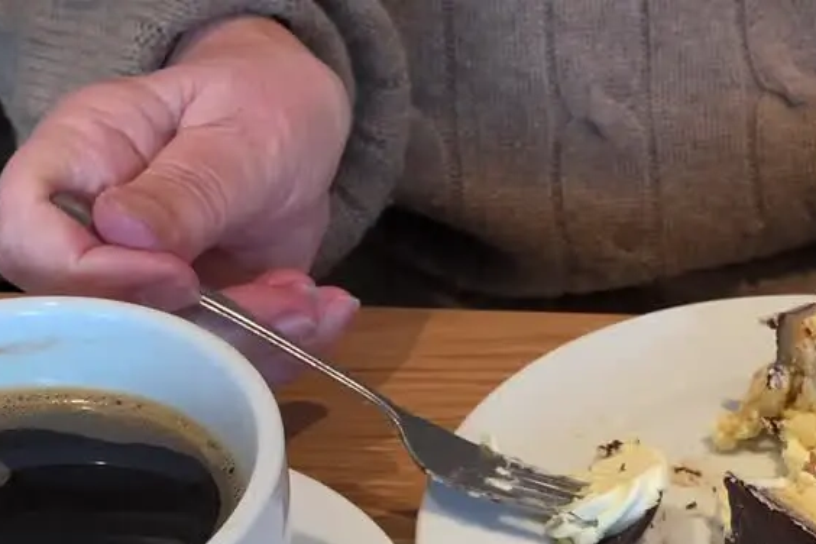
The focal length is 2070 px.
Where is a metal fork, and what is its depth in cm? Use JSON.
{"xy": [414, 428], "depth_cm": 45.7}
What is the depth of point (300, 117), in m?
0.499
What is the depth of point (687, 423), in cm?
48.9
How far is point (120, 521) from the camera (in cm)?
37.6
